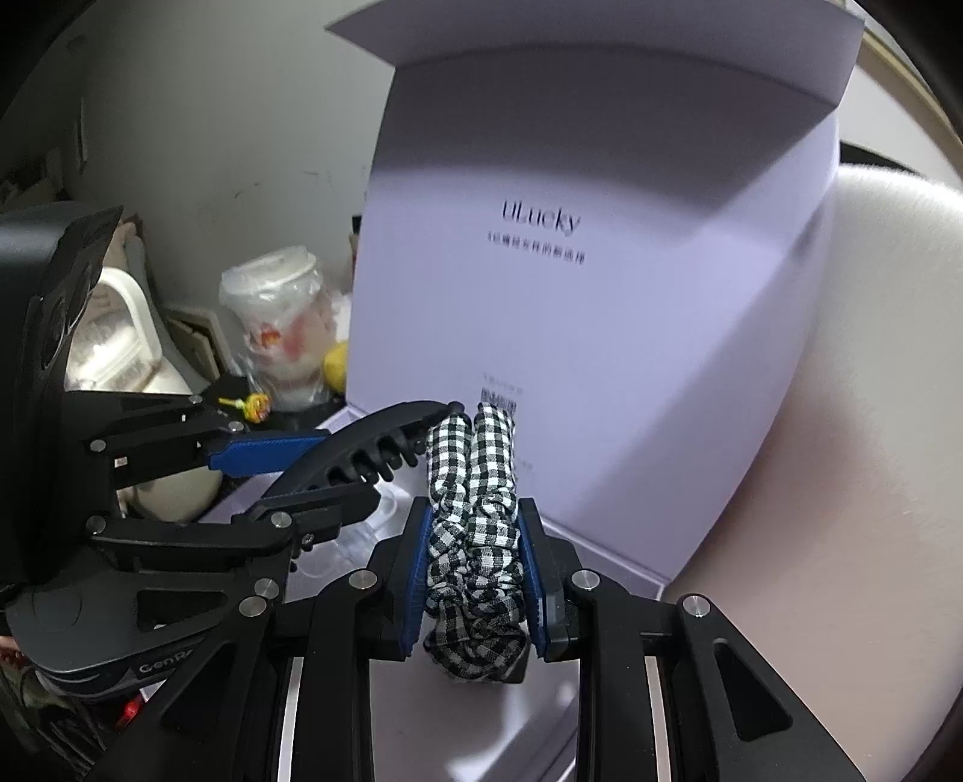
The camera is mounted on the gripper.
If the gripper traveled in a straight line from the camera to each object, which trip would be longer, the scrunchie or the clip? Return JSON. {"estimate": "the clip"}
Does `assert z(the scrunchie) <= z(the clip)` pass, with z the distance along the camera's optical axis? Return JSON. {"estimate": "yes"}
